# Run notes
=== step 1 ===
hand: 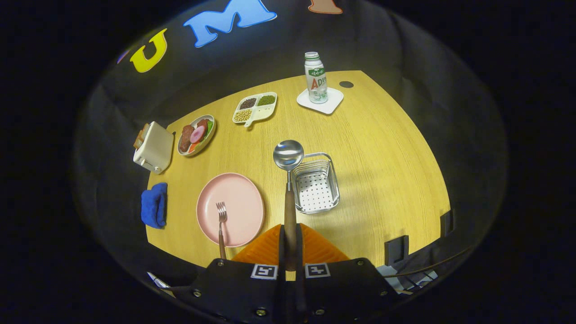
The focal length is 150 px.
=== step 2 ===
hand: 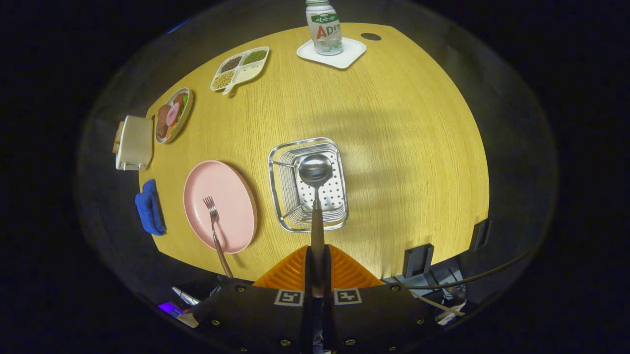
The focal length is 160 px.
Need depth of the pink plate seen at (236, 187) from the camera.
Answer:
Approximately 27.3 cm
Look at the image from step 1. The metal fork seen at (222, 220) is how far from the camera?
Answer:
Approximately 30.4 cm
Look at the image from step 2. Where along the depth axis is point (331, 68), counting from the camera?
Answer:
Approximately 24.3 cm
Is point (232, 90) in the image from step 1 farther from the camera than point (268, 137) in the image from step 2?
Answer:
Yes
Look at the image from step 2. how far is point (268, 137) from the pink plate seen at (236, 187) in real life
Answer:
Approximately 12.0 cm
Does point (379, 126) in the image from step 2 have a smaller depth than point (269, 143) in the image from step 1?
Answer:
Yes
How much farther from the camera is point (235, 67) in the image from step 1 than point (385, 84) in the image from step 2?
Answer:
18.5 cm
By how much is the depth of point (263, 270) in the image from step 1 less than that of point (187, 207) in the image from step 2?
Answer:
21.4 cm
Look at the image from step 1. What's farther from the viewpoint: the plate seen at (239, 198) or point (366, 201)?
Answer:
The plate seen at (239, 198)
